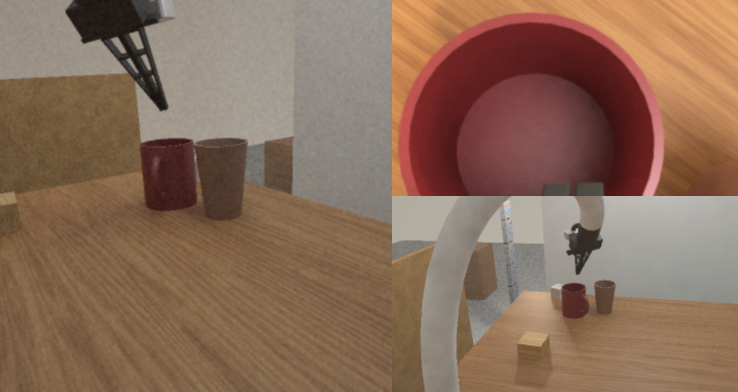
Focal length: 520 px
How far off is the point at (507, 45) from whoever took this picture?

18.4 cm

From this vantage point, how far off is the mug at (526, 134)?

24.2 cm

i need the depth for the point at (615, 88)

19.2 cm

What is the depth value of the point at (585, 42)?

16.9 cm

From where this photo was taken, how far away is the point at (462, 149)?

24.0 cm

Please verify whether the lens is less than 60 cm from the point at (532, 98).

yes

